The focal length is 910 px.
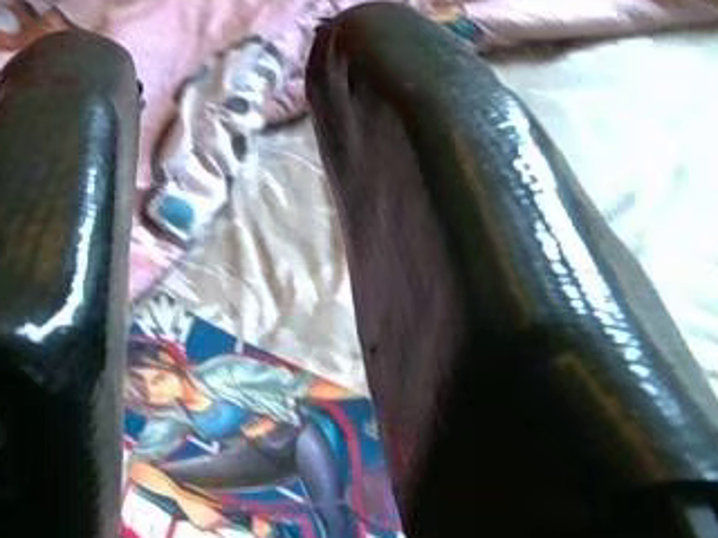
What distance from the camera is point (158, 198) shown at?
643 mm

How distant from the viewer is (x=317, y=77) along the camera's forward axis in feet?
0.313

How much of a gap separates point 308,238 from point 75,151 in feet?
1.964

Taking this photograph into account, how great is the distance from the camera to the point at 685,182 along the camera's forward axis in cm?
78.0

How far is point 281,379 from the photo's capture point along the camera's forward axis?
21.74 inches

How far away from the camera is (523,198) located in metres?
0.070

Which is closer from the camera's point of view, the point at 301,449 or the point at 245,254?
the point at 301,449

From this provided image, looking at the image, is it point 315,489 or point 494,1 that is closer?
point 315,489

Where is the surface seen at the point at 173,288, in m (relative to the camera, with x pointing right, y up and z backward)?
(-0.128, -0.013, -0.609)

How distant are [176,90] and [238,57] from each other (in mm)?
58

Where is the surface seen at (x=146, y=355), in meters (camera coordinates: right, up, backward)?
(-0.133, -0.054, -0.553)

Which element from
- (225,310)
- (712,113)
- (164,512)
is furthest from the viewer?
(712,113)

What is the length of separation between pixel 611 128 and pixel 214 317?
419mm

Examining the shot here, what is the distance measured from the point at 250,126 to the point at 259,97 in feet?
0.094

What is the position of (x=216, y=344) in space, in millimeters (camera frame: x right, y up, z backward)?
(-91, -47, -567)

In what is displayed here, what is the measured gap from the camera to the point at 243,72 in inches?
28.15

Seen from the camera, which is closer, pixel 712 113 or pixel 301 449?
pixel 301 449

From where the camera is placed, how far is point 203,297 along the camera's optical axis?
61.1 centimetres

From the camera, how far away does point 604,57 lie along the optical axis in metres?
0.916

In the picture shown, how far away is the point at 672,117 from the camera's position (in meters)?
0.849

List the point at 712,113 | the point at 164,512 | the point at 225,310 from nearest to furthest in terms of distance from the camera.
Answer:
the point at 164,512 → the point at 225,310 → the point at 712,113

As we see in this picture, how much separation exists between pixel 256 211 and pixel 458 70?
2.001 feet
